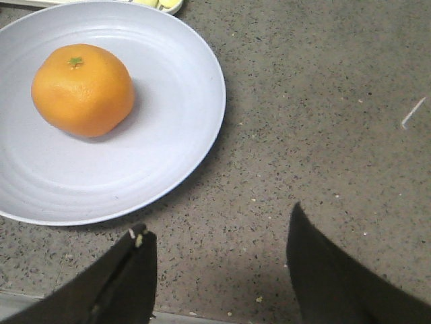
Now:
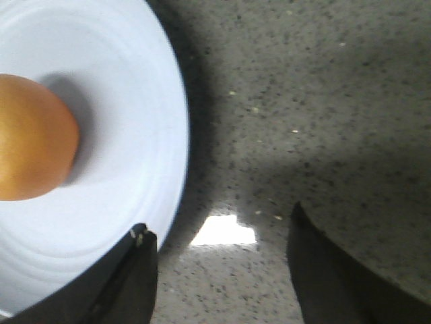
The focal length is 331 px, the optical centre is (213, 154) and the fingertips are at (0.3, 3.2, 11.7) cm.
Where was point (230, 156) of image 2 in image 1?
[230, 158]
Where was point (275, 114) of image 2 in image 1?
[265, 142]
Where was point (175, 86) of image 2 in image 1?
[211, 106]
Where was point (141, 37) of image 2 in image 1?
[196, 74]
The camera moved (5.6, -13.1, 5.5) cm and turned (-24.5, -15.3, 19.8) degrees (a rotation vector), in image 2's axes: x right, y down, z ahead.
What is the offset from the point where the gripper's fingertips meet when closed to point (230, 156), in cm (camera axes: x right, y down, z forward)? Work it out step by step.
Same point in image 1: (230, 158)
Lens distortion: small
Corrected for the turn = (230, 158) rotated by (24.5, 15.3, -19.8) degrees = (301, -18)
Disparity in y = -18 - 156 = -174 px
Pixels from centre = -18 - 154 = -172 px
Depth = (focal length * move down - pixels from centre * move ahead) / disparity = (331 * (-13.1) - (-172) * 5.5) / (-174) = (-4336.1 - (-946)) / (-174) = -3390.1 / (-174) = 19.5 cm
Right of the camera = (x - centre x) * depth / focal length = (230 - 213) * 19.5 / 331 = 1.0 cm
Down from the camera = (y - centre y) * depth / focal length = (156 - 154) * 19.5 / 331 = 0.1 cm
Offset = (right, down, depth) - fingertips = (1.0, 0.1, 19.5) - (0.3, 3.2, 11.7) = (0.7, -3.1, 7.8) cm
Between the fingers? no
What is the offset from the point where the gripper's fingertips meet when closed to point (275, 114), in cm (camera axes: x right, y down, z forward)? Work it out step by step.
Same point in image 1: (265, 142)
Lens distortion: small
Corrected for the turn = (265, 142) rotated by (24.5, 15.3, -19.8) degrees = (338, -57)
Disparity in y = -57 - 114 = -171 px
Pixels from centre = -57 - 154 = -211 px
Depth = (focal length * move down - pixels from centre * move ahead) / disparity = (331 * (-13.1) - (-211) * 5.5) / (-171) = (-4336.1 - (-1160.5)) / (-171) = -3175.6 / (-171) = 18.6 cm
Right of the camera = (x - centre x) * depth / focal length = (275 - 213) * 18.6 / 331 = 3.5 cm
Down from the camera = (y - centre y) * depth / focal length = (114 - 154) * 18.6 / 331 = -2.2 cm
Offset = (right, down, depth) - fingertips = (3.5, -2.2, 18.6) - (0.3, 3.2, 11.7) = (3.2, -5.4, 6.9) cm
Between the fingers? no
